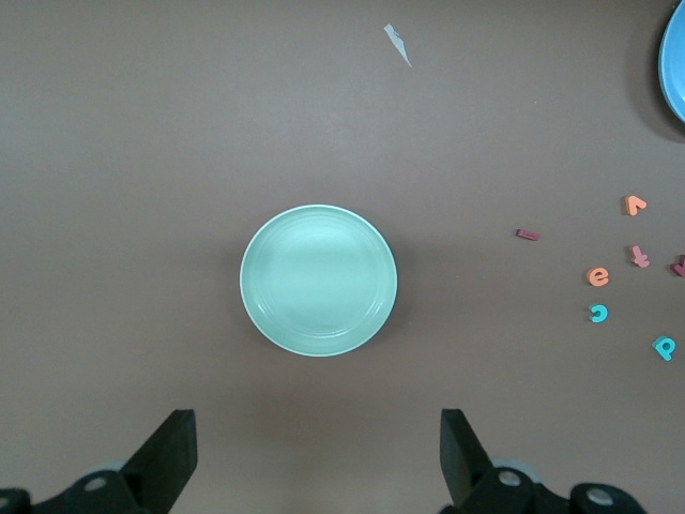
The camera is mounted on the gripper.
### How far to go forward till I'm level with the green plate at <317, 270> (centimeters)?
Roughly 37.5 cm.

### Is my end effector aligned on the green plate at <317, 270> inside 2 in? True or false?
True.

